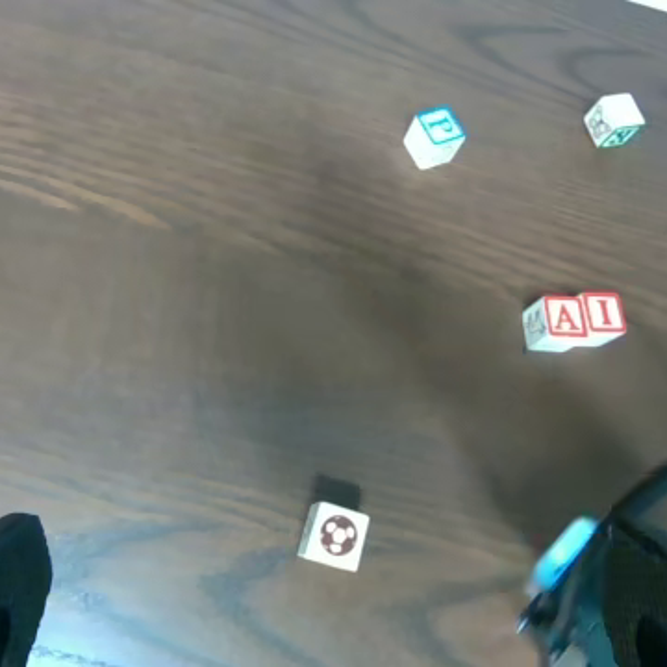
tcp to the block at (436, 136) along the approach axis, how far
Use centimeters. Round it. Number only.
38
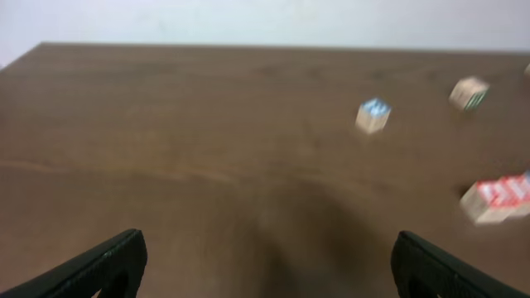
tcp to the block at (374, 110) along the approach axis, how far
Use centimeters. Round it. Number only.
28
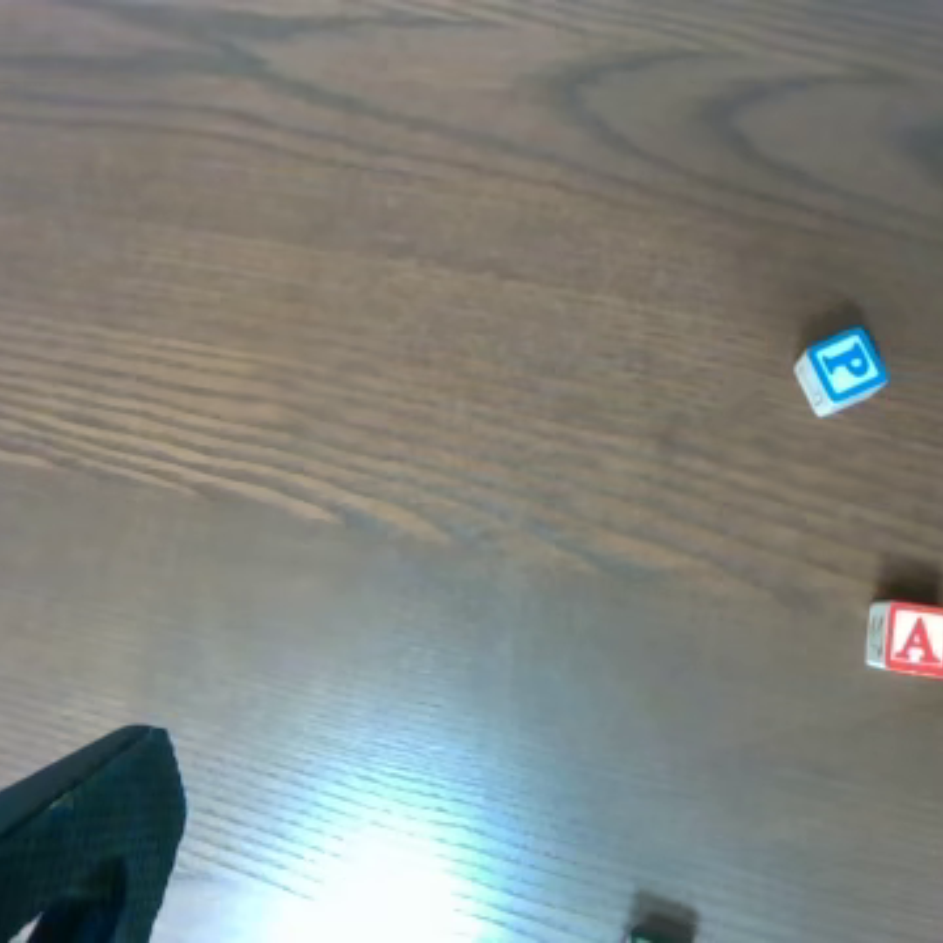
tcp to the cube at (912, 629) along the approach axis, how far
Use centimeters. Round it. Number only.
24
